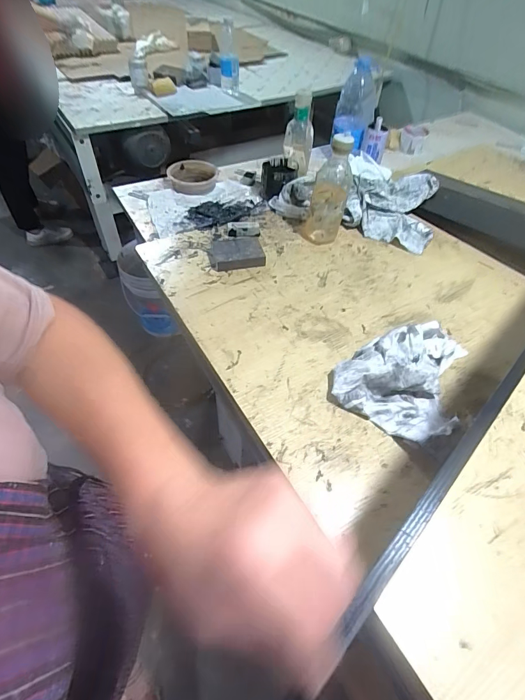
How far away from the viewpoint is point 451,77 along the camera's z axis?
4.331ft

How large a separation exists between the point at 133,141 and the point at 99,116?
13.1 centimetres

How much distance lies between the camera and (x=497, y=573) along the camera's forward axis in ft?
1.436

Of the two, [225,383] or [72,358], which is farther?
[225,383]

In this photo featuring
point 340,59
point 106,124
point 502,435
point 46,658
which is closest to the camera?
point 46,658

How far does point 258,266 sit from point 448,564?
0.578 m

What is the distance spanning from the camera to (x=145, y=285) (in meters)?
1.569

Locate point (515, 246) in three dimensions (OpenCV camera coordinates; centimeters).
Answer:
(57.0, -23.3, 84.3)

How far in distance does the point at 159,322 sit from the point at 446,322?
4.487 ft

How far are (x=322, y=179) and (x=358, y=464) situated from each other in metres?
0.560

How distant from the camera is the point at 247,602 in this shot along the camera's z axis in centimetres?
16.4

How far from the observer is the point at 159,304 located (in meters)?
1.655

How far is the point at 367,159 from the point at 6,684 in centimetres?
116.4

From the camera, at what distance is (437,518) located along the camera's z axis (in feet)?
1.538

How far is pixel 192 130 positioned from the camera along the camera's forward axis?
1.539m

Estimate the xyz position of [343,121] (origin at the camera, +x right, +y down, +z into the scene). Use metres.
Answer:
(0.239, -0.677, 1.103)

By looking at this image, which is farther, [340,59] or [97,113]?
[340,59]

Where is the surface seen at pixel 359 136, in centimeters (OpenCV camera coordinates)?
(25.8, -56.9, 99.4)

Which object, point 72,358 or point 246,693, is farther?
point 246,693

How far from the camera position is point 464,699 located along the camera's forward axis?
0.363 m

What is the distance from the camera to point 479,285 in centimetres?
76.9

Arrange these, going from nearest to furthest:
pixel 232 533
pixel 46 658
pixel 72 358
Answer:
1. pixel 232 533
2. pixel 46 658
3. pixel 72 358

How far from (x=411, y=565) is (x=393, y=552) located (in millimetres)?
234
